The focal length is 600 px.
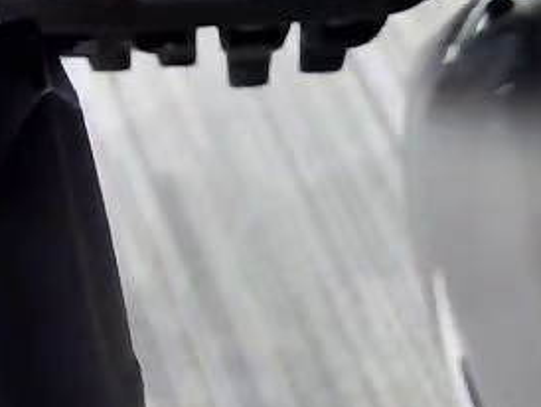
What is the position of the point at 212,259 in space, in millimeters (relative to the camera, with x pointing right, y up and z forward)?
(-74, -70, 767)

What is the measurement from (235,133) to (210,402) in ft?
1.142

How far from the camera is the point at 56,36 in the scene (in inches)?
2.85

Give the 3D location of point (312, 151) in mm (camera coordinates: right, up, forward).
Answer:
(46, 59, 695)

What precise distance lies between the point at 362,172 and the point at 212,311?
260mm

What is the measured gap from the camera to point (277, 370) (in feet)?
2.533

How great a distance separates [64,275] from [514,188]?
0.115 meters

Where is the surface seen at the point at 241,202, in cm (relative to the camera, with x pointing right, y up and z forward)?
(-3.5, 0.1, 73.6)

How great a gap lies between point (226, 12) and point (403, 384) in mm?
700

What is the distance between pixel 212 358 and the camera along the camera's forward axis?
2.618 feet

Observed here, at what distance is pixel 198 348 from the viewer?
0.802 m

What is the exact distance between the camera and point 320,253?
0.721m

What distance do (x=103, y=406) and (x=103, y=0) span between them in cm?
5.3

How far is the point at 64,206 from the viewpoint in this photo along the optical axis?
0.071 metres

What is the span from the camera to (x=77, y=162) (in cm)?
7.5

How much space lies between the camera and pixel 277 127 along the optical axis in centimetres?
70.2

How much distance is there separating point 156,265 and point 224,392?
0.175 meters

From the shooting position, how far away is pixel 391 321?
713 millimetres
